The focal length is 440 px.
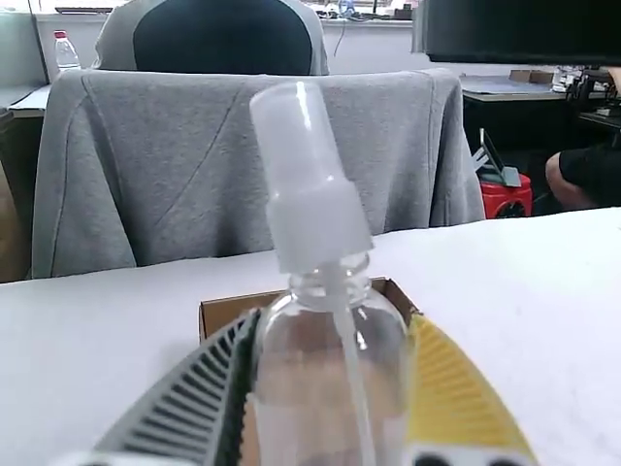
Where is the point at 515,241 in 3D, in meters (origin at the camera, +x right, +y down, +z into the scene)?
(0.253, 0.006, 0.545)

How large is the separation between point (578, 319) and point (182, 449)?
423 millimetres

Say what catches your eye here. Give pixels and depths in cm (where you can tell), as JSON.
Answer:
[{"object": "clear bottle", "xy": [320, 389]}, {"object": "grey cloth", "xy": [194, 164], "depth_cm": 50.6}]

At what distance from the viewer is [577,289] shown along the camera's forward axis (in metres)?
0.446

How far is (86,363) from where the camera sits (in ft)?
1.191

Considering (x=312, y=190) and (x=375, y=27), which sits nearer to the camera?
(x=312, y=190)

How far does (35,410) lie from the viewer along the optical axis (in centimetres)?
31.8

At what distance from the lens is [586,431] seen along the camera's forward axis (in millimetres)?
298

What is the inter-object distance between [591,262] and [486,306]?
15.9 cm

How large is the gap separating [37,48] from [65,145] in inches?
61.28

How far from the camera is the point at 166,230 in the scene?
0.535 meters

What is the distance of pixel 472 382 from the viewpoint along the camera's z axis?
0.091 m

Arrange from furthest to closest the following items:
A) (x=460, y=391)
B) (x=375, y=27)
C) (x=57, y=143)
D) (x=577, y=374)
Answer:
(x=375, y=27) → (x=57, y=143) → (x=577, y=374) → (x=460, y=391)

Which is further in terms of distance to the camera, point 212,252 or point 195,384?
point 212,252

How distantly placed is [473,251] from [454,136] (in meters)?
0.159

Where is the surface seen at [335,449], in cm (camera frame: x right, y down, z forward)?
(0.6, 5.3, 10.9)

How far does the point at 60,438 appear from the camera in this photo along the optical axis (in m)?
0.296

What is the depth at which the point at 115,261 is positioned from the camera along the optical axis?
0.527m
